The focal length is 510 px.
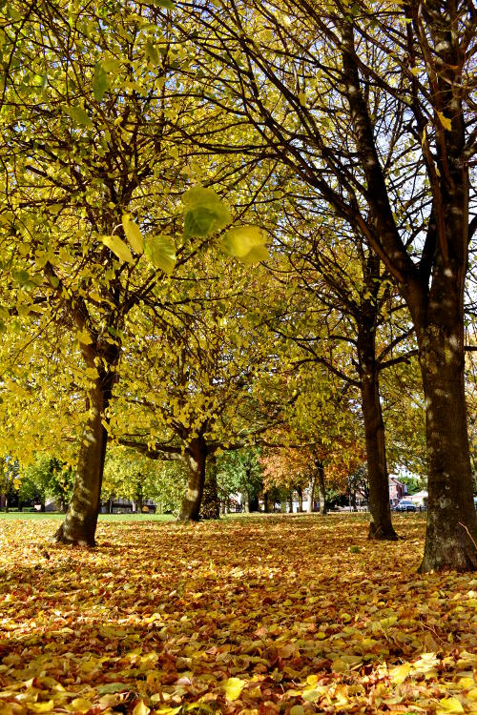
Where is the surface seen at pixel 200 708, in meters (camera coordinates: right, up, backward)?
(-0.19, -1.73, -2.52)

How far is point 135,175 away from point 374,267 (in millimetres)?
5536

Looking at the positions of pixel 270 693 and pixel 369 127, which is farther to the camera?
pixel 369 127

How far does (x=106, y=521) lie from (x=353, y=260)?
43.1ft

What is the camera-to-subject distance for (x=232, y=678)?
112 inches

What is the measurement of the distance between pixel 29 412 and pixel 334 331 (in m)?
7.40

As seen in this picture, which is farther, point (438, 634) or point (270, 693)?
point (438, 634)

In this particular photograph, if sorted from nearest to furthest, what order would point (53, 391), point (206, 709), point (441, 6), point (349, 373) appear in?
1. point (206, 709)
2. point (441, 6)
3. point (53, 391)
4. point (349, 373)

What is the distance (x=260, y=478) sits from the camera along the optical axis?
40.7 meters

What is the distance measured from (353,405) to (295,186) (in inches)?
377

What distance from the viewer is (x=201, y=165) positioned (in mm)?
9297

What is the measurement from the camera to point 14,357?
7668 millimetres

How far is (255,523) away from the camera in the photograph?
688 inches

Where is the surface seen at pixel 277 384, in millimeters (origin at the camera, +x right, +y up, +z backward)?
(1180, -831, -15641)

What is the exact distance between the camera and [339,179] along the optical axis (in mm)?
5883

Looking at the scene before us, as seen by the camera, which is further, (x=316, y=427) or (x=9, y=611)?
(x=316, y=427)

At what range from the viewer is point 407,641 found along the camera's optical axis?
3355mm

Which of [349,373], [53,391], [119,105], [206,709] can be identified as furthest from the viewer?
[349,373]

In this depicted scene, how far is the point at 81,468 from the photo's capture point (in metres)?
9.48

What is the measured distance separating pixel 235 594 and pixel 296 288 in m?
5.44

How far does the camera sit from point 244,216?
28.6 ft

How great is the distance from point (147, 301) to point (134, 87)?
474 cm

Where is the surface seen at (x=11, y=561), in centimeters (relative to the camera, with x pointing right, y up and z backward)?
(-360, -324, -813)
